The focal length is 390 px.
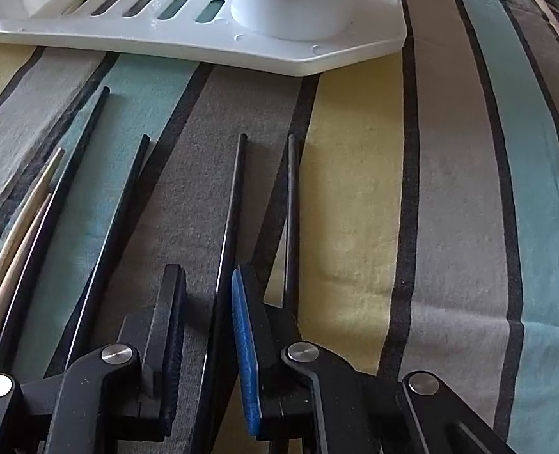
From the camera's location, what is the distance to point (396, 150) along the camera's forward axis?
0.546ft

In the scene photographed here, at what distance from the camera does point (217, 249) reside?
0.446ft

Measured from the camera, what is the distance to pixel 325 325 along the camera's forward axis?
128 millimetres

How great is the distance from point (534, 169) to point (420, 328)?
11.1 cm

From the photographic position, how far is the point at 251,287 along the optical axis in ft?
0.354

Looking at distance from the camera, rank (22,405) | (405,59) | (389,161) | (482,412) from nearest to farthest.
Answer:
(22,405) < (482,412) < (389,161) < (405,59)

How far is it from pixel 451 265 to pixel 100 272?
5.07 inches

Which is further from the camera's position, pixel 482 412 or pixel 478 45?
pixel 478 45

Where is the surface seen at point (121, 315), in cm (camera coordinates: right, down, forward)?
(-5.0, 3.0, 12.0)

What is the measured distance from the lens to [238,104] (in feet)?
0.557

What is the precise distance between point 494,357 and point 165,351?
0.118 metres

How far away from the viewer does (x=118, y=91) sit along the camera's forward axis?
6.56 inches

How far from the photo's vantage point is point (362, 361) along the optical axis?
0.404ft

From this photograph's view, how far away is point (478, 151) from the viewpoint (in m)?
0.172

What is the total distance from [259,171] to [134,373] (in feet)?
0.323

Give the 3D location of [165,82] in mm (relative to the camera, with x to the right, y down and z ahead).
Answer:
(-53, -69, 172)

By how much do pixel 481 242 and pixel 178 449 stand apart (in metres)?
0.135

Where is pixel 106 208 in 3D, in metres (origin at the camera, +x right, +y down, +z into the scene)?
(-0.064, -0.006, 0.138)

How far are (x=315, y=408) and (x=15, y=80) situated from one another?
210mm

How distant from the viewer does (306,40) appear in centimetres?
17.6

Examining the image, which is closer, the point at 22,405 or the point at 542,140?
the point at 22,405

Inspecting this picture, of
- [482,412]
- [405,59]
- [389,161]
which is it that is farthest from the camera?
[405,59]

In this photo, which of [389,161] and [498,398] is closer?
[498,398]
